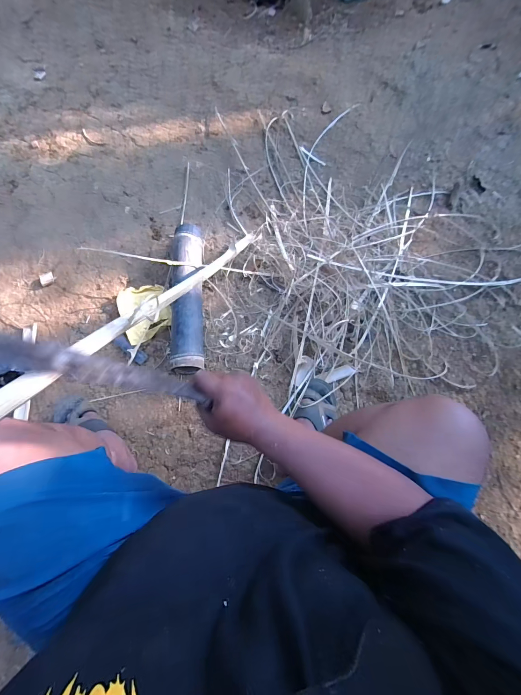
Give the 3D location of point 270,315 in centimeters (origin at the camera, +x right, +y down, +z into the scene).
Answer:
(3.1, -10.3, 97.0)

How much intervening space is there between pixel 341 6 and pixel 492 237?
5.814 ft

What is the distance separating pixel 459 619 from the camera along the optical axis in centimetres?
19.1

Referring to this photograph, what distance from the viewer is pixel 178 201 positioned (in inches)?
44.10

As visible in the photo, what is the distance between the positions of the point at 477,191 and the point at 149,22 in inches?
77.01

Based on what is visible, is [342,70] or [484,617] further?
[342,70]

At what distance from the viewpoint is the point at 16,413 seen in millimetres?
823

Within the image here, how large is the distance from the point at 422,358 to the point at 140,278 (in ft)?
3.13

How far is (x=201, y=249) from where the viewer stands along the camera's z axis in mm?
971

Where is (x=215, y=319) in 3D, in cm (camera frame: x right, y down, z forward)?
(-14.2, -8.7, 94.8)

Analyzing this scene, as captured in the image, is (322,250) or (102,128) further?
(102,128)

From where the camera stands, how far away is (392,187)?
1.22 metres

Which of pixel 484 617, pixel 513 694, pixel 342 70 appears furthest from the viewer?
pixel 342 70

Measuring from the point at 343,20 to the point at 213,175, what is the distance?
1546 millimetres

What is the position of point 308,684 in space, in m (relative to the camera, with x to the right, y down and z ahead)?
(0.024, 0.172, 0.154)

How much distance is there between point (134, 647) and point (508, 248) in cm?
155.4

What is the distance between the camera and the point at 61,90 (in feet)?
4.51

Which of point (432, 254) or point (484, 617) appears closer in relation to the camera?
point (484, 617)

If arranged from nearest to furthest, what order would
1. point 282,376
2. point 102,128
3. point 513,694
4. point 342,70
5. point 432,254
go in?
1. point 513,694
2. point 282,376
3. point 432,254
4. point 102,128
5. point 342,70

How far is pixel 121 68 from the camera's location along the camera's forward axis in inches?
57.38

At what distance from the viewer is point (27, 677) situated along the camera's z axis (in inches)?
7.51

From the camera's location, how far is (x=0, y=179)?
1130mm

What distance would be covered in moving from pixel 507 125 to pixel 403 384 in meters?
1.54
